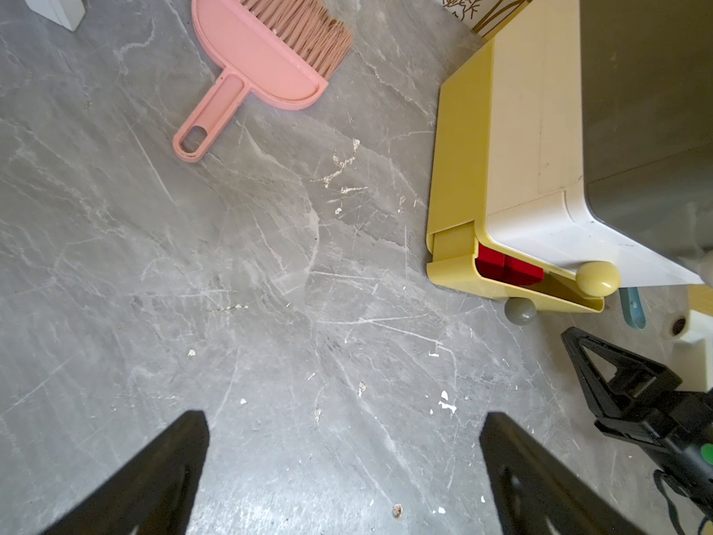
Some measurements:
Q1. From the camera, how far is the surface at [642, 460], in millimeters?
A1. 466

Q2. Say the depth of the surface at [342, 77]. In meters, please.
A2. 0.290

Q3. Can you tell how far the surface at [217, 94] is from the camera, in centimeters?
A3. 22.7

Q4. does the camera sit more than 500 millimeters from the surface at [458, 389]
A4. No

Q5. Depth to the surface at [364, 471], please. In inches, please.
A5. 10.2

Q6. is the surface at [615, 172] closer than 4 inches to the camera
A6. No

